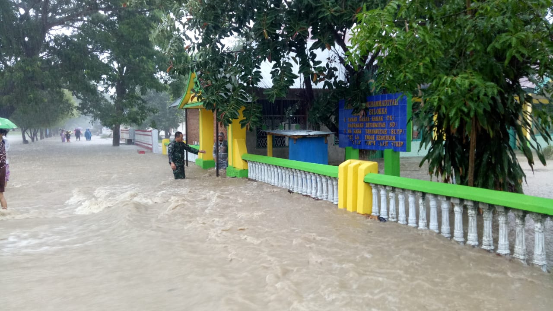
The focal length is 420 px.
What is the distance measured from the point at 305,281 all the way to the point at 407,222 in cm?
257

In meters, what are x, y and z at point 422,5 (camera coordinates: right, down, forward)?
(1.73, -1.77, 4.93)

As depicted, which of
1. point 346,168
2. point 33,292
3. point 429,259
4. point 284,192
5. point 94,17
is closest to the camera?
point 33,292

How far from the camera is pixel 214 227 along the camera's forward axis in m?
6.22

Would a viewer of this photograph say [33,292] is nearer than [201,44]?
Yes

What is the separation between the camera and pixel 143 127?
165 ft

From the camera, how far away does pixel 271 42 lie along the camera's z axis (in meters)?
9.94

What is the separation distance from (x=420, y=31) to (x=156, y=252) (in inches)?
155

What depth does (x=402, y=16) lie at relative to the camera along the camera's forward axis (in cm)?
495

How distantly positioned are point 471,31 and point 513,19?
1.55 ft

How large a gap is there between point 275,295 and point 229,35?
8612mm

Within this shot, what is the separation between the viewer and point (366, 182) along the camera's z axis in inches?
256

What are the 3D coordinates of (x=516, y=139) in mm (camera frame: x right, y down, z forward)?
(3419, -231, 5930)

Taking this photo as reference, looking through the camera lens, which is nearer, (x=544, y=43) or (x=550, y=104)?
(x=544, y=43)

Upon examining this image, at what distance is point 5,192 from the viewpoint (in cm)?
997

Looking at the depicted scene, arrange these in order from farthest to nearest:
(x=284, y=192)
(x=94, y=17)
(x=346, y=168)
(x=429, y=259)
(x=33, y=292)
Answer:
(x=94, y=17) → (x=284, y=192) → (x=346, y=168) → (x=429, y=259) → (x=33, y=292)

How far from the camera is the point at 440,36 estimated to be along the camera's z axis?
15.6ft

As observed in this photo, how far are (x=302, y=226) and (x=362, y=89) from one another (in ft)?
13.5

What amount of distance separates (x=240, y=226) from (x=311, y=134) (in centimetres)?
393

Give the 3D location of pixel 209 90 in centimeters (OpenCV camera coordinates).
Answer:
(-166, -161, 1026)

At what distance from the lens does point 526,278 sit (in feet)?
13.2

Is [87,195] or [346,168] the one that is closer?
[346,168]

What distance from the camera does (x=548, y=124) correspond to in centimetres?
475
